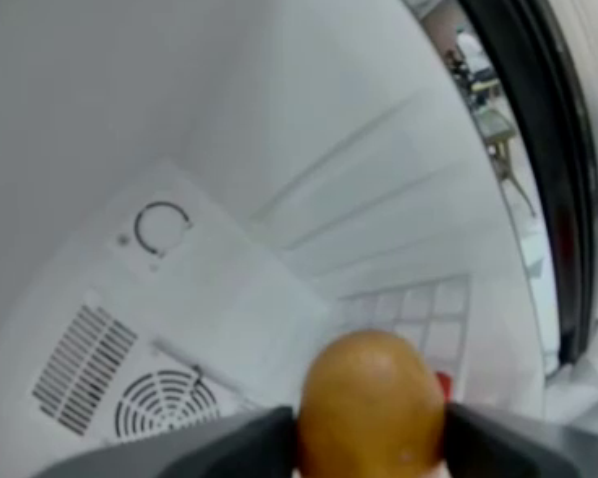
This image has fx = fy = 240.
> Find a white grid shelf and give the pixel.
<407, 317>
> Find a round fan vent. Give the pixel, then the depth in centimetres.
<156, 399>, 15.5 cm
> Where along the depth axis is point <187, 410>, counting from the camera?
16.2 cm
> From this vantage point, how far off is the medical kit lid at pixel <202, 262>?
not visible
